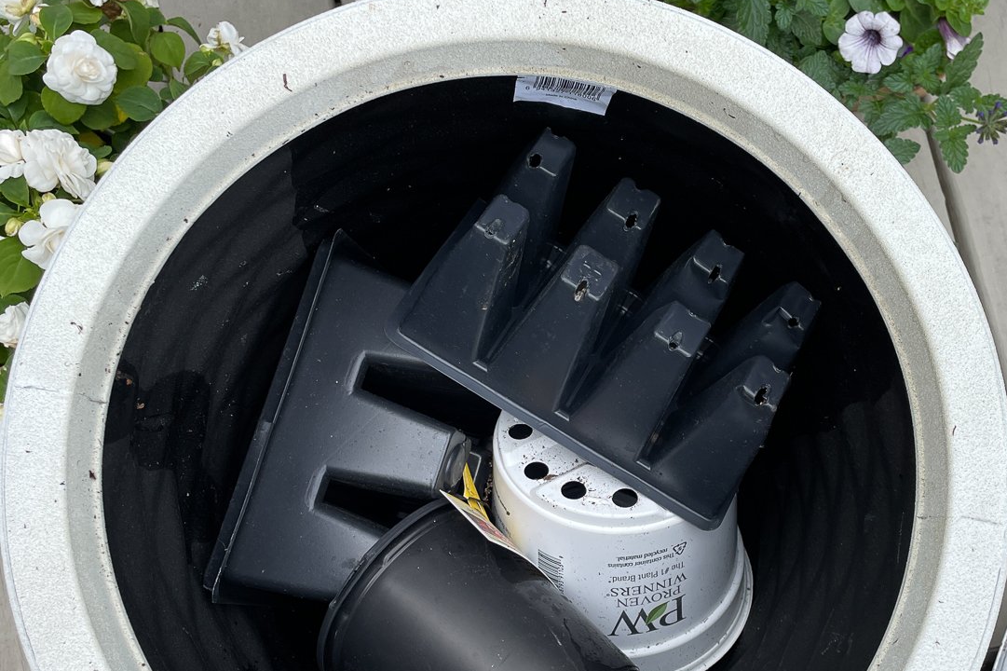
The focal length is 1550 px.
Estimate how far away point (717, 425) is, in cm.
83.5
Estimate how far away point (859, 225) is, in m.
0.771
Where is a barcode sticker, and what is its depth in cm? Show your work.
Pixel: (564, 92)
Edges: (516, 88), (610, 98)
Size in pixels = sqrt((610 - 516)^2 + (98 - 88)^2) = 95 px
Real size: about 5.1 cm
Depth = focal length * real size / size in pixels = 1550 * 5.1 / 95 = 83.2 cm
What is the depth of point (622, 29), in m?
0.771
